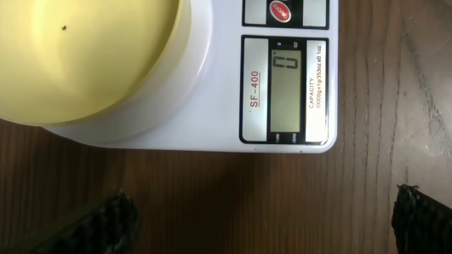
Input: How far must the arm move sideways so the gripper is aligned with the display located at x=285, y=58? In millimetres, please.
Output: right 13 mm
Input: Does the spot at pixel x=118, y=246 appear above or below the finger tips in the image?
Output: below
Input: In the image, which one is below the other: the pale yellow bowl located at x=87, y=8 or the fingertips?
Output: the fingertips
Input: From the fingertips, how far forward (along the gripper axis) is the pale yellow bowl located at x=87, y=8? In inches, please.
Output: 4 in
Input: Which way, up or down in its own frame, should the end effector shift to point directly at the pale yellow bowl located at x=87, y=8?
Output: up
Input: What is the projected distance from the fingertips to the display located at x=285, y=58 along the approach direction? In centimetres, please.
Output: 10 cm
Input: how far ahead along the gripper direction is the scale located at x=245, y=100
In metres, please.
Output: 0.09 m
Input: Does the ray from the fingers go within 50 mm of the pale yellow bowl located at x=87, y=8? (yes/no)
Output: no
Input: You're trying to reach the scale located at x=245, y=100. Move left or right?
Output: left
